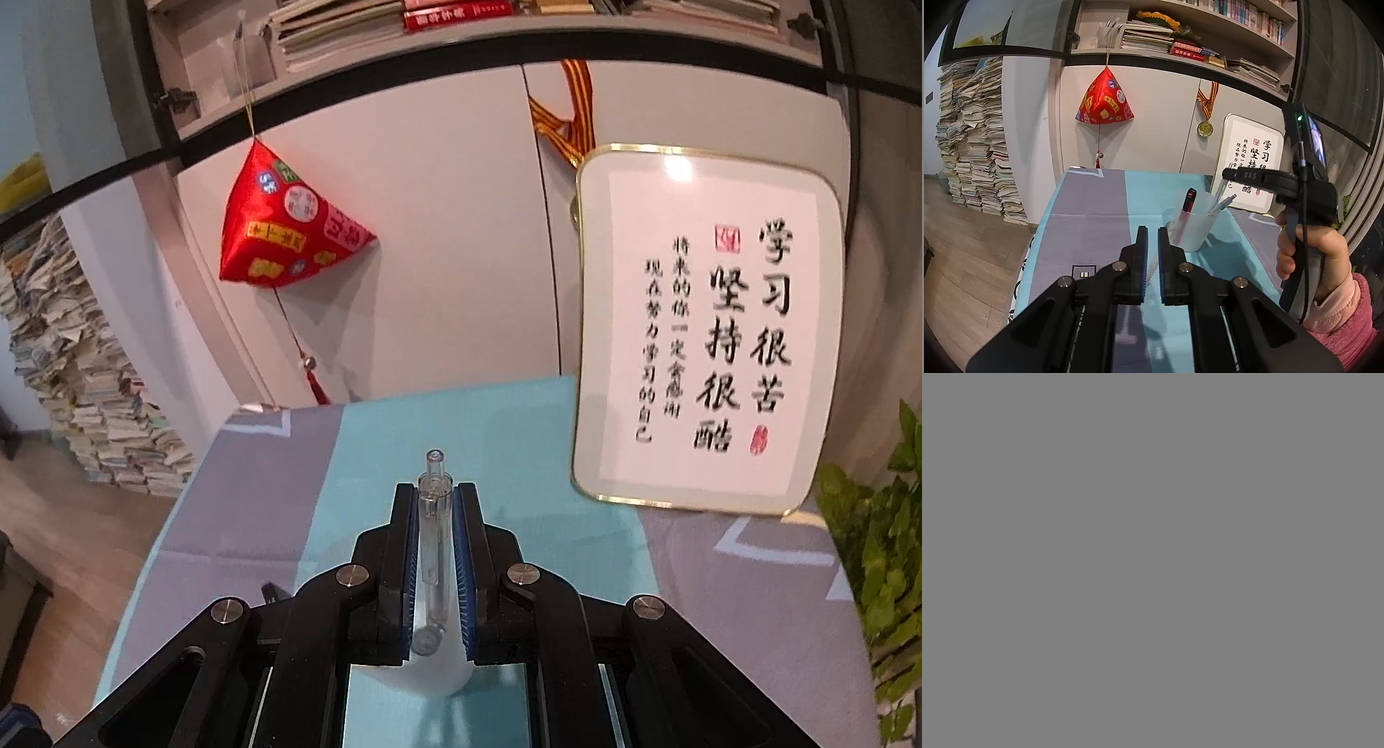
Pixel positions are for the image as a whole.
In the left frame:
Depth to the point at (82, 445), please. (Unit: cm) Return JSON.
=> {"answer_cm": 98.2}
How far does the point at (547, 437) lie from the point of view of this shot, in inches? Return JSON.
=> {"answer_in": 13.2}
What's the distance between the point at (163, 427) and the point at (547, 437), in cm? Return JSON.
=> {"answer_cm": 96.7}
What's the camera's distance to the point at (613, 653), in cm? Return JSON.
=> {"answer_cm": 6.3}
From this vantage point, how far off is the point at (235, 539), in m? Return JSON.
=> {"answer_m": 0.293}
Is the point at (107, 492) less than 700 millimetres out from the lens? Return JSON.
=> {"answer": false}
